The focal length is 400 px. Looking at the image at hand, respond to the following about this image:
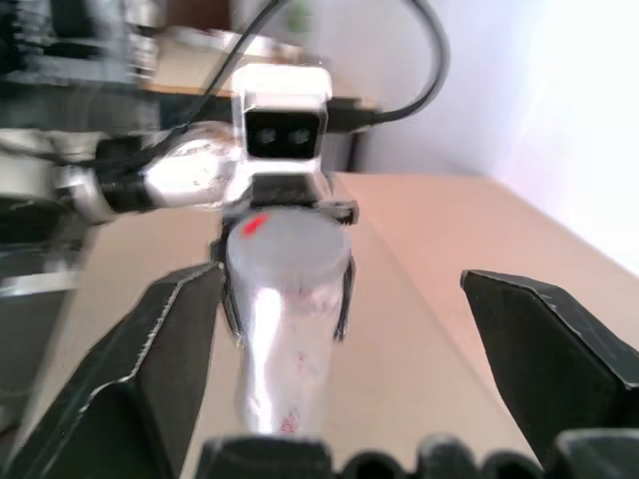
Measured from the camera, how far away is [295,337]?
0.151m

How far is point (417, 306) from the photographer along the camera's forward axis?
452 mm

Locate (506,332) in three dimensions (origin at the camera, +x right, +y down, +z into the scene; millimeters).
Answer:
(42, 20, 84)

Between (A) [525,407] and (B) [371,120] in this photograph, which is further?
(B) [371,120]

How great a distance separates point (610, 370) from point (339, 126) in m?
0.178

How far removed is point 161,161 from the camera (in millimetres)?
281

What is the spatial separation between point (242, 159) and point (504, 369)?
173 millimetres

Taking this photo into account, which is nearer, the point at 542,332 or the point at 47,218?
the point at 542,332

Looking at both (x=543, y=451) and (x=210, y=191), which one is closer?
(x=543, y=451)

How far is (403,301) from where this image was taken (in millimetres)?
456

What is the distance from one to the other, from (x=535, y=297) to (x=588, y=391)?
1.8 centimetres

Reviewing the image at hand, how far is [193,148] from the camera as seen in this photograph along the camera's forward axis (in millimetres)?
280

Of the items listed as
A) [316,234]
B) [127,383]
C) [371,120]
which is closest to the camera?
[127,383]

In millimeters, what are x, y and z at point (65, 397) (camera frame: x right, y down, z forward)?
(-36, 23, 57)

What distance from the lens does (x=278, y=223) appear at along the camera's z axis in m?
0.166

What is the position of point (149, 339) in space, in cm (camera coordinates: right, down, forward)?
(-2.7, 1.6, 6.4)

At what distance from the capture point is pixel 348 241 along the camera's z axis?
161mm

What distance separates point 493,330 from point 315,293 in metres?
0.071

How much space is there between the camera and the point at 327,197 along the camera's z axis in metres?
0.219

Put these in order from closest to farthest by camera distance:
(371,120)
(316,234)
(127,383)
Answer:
(127,383)
(316,234)
(371,120)

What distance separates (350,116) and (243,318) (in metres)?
0.125

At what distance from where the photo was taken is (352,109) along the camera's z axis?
0.216 m

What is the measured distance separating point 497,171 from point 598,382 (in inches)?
35.76
